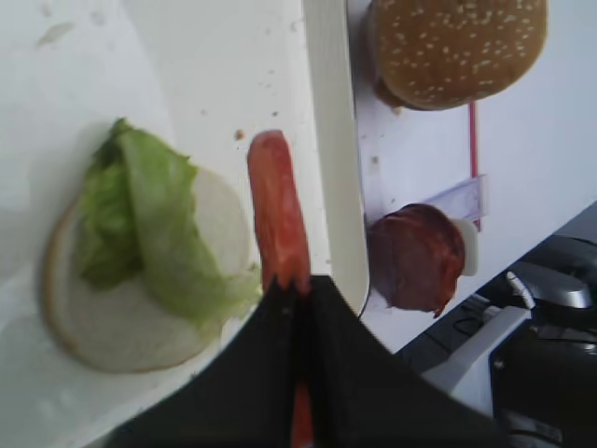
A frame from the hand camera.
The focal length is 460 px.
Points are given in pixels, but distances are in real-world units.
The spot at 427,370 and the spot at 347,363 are 37.1 cm apart.
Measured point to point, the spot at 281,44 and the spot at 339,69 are 3.5 cm apart.
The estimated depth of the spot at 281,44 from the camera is 25.2 cm.
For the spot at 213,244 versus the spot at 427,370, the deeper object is the spot at 427,370.
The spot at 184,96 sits 21.7 cm from the camera.
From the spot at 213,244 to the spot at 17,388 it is 9.3 cm.
